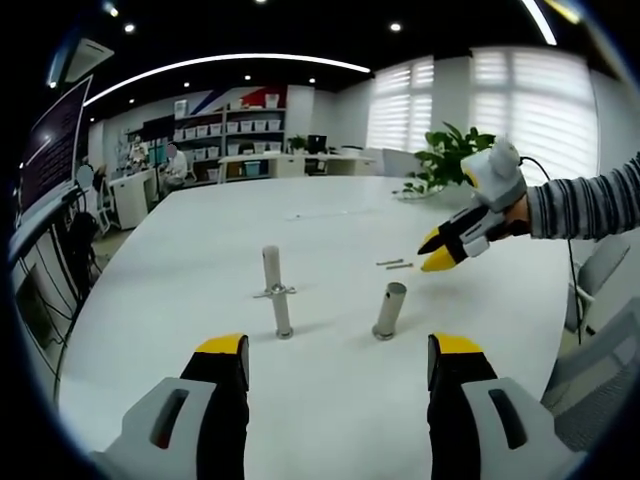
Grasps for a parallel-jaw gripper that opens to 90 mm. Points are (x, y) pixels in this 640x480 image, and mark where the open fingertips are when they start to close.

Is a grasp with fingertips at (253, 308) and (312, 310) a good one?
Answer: Yes

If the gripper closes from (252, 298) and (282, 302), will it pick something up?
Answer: No

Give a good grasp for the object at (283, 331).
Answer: [[265, 310], [298, 314]]

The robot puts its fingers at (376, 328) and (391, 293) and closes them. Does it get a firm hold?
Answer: Yes

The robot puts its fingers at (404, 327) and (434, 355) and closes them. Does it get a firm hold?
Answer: No

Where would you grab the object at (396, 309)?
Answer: [[370, 305], [409, 316]]

